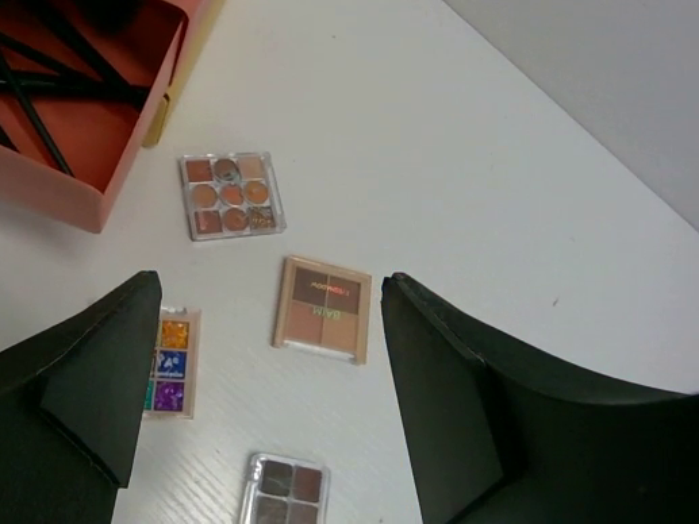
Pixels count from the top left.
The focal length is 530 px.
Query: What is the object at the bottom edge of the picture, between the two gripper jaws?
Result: It is a small make-up palette with dark brown and grey shades.
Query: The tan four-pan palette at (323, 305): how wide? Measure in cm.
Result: 6.8 centimetres
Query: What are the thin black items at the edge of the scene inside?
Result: The thin black items are in a pink container.
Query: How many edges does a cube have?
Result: Twelve edges
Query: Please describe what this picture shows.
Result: Several small make-up palettes lie on a white surface near a pink container, with the dark jaws of a gripper in the foreground.
